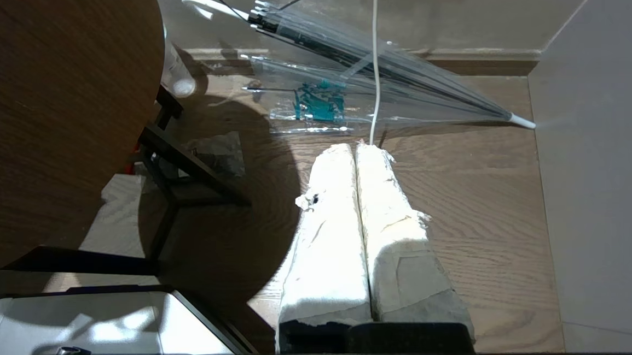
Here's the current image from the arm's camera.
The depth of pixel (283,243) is 29 inches.
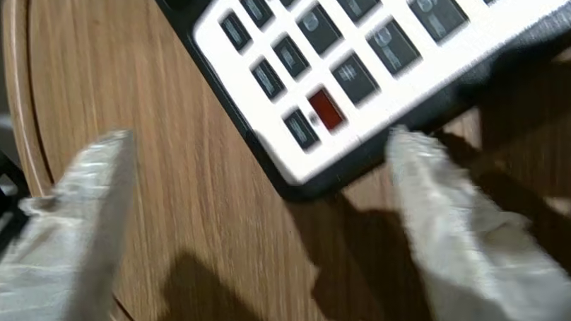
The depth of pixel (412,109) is 6 inches.
